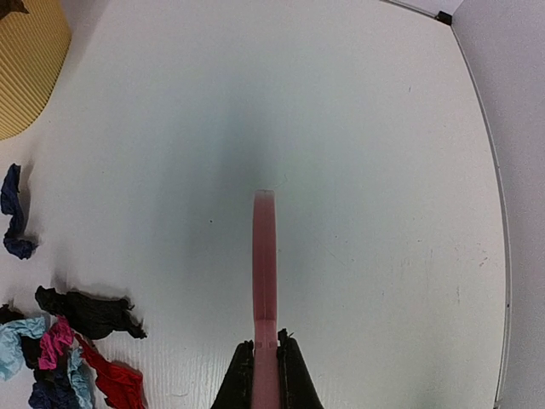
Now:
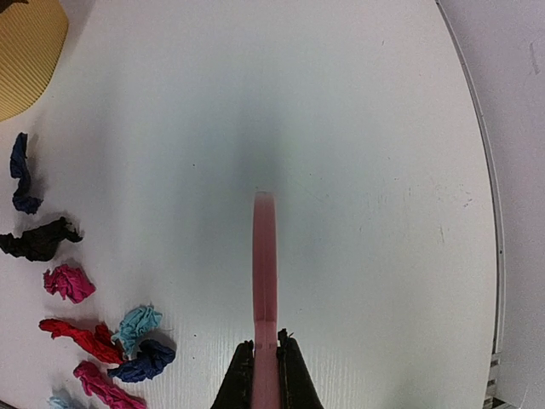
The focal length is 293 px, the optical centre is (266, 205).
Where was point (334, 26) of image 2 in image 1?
[361, 68]
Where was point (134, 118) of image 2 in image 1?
[142, 159]
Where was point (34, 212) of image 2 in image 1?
[28, 257]
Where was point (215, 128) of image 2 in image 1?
[236, 179]
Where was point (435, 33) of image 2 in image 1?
[458, 79]
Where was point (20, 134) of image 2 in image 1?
[13, 165]
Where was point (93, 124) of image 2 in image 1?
[95, 161]
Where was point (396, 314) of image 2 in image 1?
[410, 375]
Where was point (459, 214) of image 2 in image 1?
[475, 273]
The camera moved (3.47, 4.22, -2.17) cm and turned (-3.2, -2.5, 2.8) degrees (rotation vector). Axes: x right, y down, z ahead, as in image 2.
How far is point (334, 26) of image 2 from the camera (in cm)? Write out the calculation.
Same point in image 1: (361, 68)
Lens distortion: too large to triangulate
Depth by eye ≈ 33.7 cm
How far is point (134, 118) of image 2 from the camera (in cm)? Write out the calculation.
Same point in image 1: (142, 159)
Lens distortion: too large to triangulate
Depth by eye ≈ 29.3 cm
